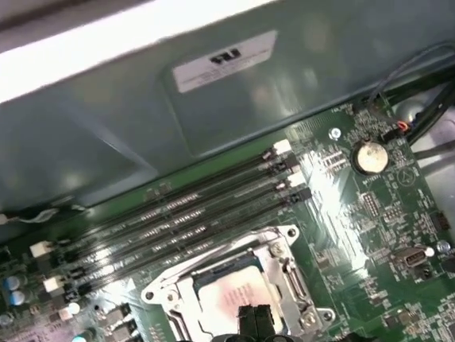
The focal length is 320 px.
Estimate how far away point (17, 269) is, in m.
0.186
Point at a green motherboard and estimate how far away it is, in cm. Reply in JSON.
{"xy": [379, 239], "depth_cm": 20.0}
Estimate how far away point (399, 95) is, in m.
0.224
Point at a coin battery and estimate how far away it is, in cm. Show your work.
Location: (369, 156)
Opposite edges: (352, 158), (388, 158)
Apparent size = 388 - 352 = 36 px
Physical size ≈ 2.3 cm
Distance from the camera = focal length · physical size / apparent size = 320 · 2.3 / 36 = 20.4 cm
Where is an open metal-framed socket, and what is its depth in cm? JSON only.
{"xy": [292, 278], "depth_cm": 18.8}
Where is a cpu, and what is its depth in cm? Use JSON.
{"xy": [221, 297], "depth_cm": 18.4}
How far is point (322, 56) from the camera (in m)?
0.117
